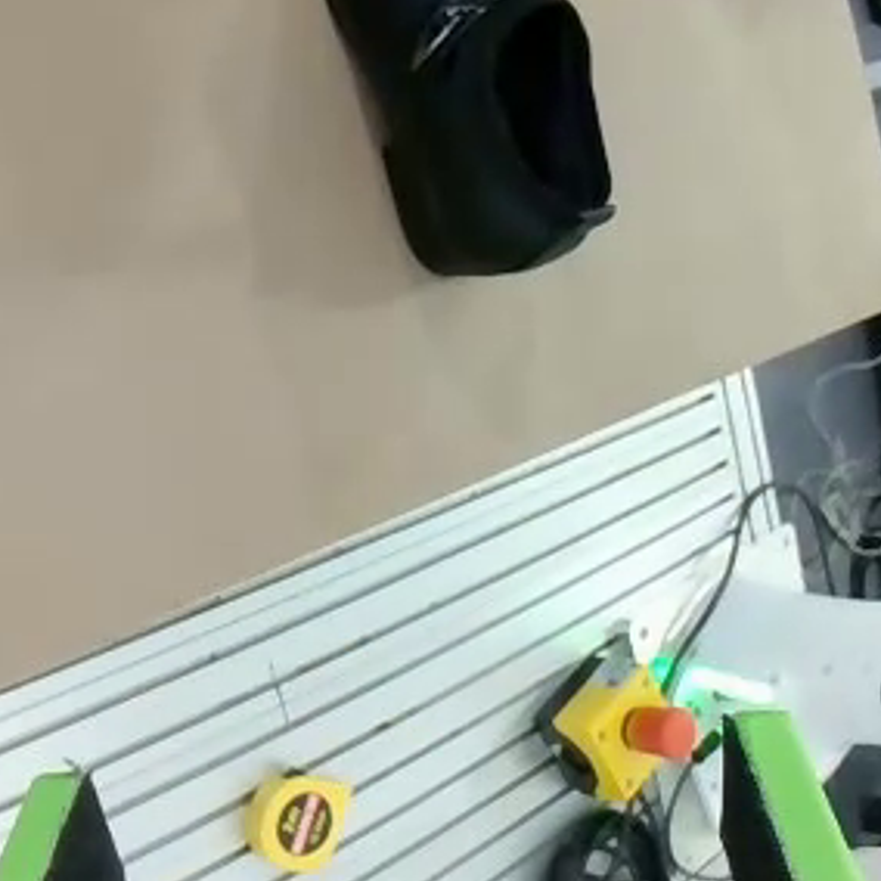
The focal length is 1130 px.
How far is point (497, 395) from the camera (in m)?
0.601
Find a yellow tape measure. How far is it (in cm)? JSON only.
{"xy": [293, 823], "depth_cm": 66.0}
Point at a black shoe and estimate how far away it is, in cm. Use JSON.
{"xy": [466, 44], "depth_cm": 48.7}
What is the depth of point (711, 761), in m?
0.883
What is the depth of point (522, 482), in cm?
80.3
